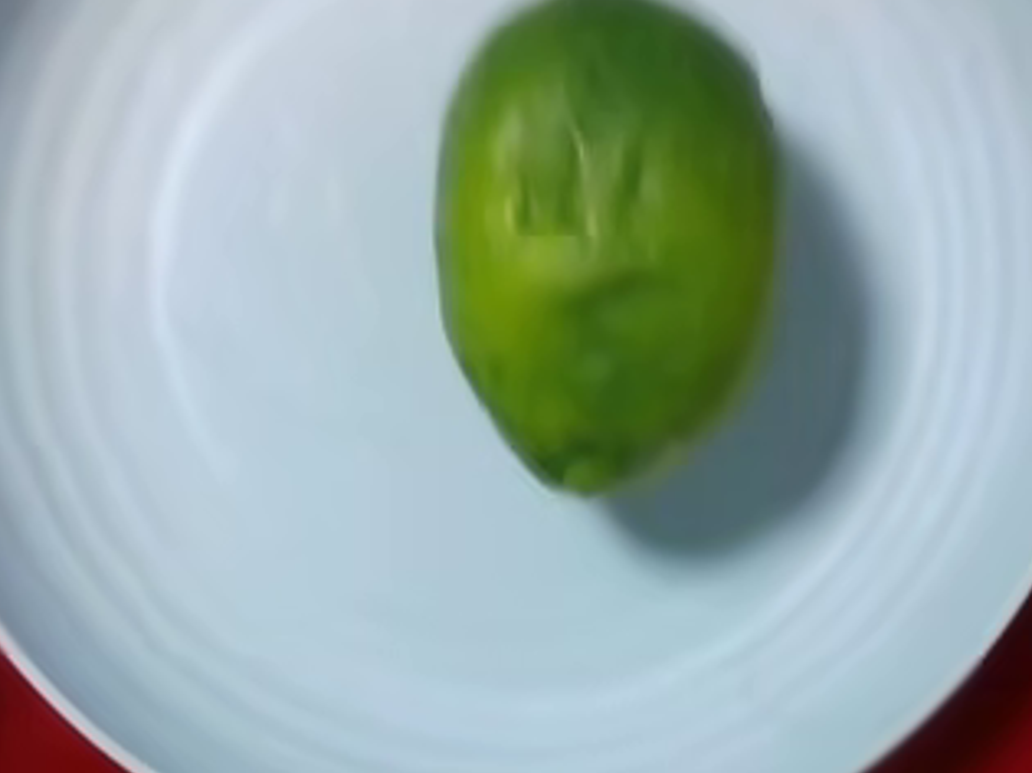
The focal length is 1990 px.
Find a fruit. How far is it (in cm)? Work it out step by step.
Location: (604, 224)
Edges: (437, 237), (774, 237)
Apparent size = 774 - 437 = 337 px
Real size ≈ 5.7 cm
Depth = focal length · real size / apparent size = 1990 · 5.7 / 337 = 33.7 cm
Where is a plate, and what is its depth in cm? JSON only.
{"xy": [240, 571], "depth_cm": 38.2}
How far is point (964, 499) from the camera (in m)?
0.37
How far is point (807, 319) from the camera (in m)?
0.38
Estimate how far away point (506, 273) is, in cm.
32.7
